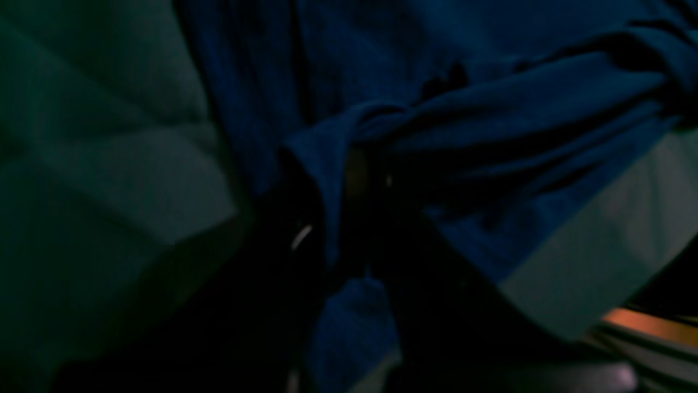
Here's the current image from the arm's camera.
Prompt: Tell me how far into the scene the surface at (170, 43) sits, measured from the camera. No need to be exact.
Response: Approximately 112 millimetres.

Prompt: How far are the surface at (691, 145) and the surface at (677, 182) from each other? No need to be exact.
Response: Approximately 35 millimetres.

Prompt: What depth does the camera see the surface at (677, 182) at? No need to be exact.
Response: Approximately 212 millimetres.

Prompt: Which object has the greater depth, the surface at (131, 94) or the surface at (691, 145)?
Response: The surface at (691, 145).

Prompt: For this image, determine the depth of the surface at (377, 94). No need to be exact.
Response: Approximately 130 millimetres.

